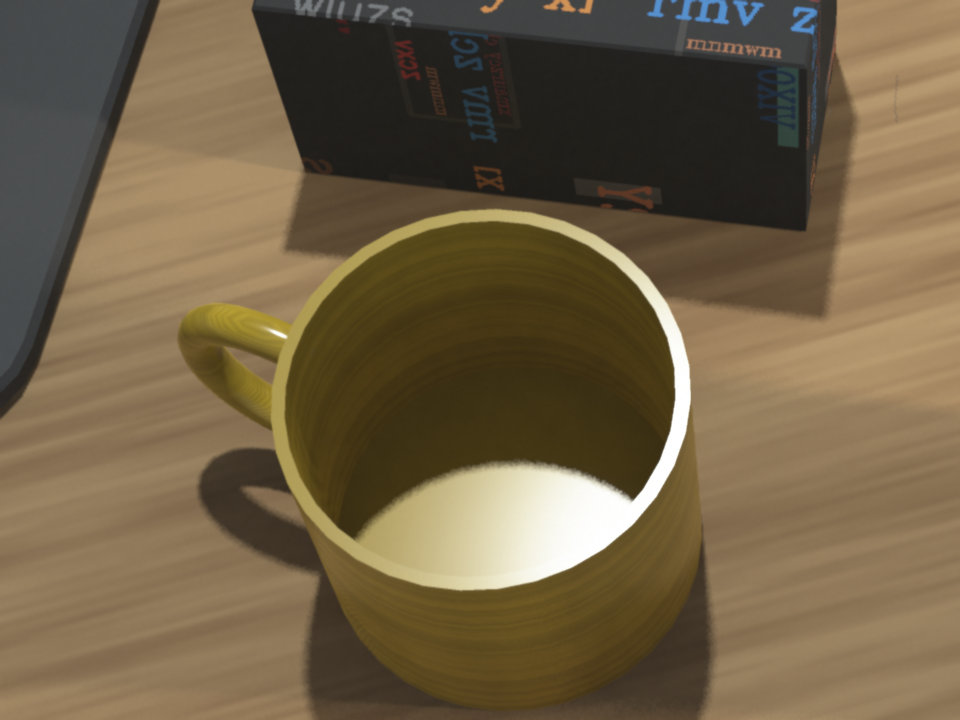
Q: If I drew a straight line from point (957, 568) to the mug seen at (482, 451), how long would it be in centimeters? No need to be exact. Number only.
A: 12
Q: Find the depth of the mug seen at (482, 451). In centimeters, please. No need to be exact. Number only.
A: 64
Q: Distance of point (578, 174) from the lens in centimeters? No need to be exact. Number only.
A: 66
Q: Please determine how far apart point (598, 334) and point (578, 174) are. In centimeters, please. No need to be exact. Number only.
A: 6
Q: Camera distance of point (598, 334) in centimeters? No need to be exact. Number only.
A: 62
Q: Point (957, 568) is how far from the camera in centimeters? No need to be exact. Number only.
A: 62
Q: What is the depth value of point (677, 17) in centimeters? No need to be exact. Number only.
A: 61
